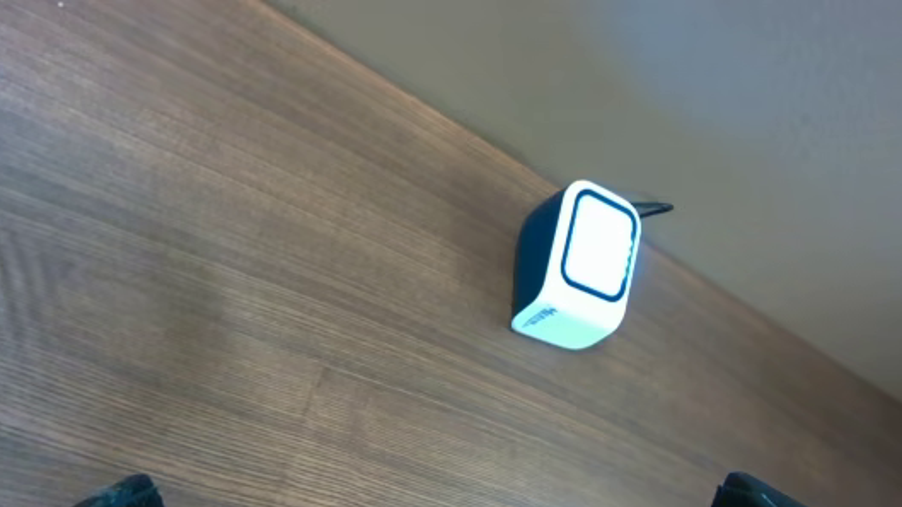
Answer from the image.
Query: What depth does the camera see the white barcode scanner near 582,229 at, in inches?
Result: 17.9
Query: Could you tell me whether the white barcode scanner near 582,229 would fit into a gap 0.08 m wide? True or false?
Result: False
